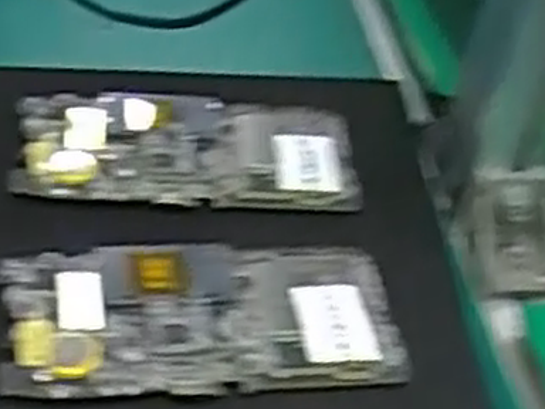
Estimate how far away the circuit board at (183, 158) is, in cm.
51.3
